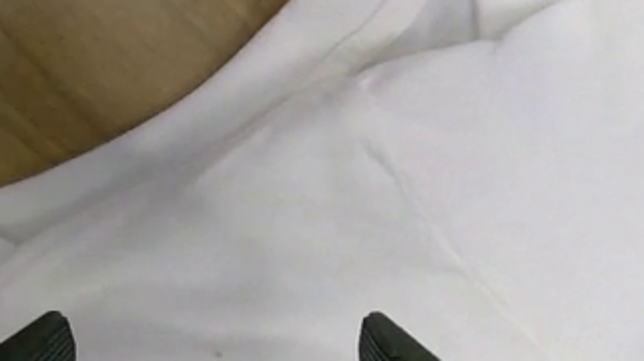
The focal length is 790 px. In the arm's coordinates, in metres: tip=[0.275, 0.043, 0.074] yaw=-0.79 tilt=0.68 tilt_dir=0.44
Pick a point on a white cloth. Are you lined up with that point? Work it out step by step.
White cloth: pixel (556, 123)
Going straight down, the gripper lands at: (160, 255)
Offset right in the image: about 0.112 m
Offset up in the image: about 0.031 m
Image right, in the arm's axes = (cos(yaw), sin(yaw)) = (cos(-0.79), sin(-0.79)) = (0.704, -0.710)
Image up, in the arm's axes = (-sin(yaw), cos(yaw)) = (0.710, 0.704)
Move = offset right * image right + offset up * image up = 0.112 * (0.704, -0.710) + 0.031 * (0.710, 0.704) = (0.101, -0.058) m
Target = tip + move = (0.275, 0.043) + (0.101, -0.058) = (0.376, -0.015) m
Distance to move = sqrt(0.101^2 + (-0.058)^2) = 0.116 m
Lined up (within 0.02 m)? 0.116 >= 0.02, so no
